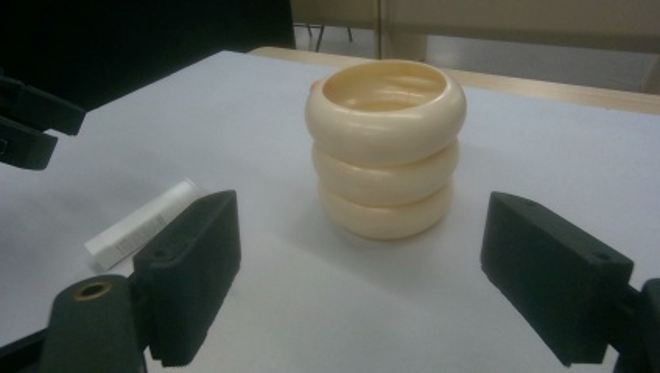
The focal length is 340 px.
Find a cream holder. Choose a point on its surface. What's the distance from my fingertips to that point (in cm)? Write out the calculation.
Where the fingertips would meet: pixel (355, 212), depth ≈ 11.2 cm
Cream holder: pixel (407, 139), depth ≈ 18.8 cm
Forward = object depth - fingertip depth = 18.8 - 11.2 = 7.6 cm
Right of the fingertips ≈ 3.5 cm
Down from the fingertips ≈ -3.5 cm
Total distance = √(forward² + right² + down²) = √(7.6² + 3.5² + (-3.5)²) = 9.1 cm
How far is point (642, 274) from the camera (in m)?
0.204
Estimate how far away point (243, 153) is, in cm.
35.7
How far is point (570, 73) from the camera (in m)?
1.947
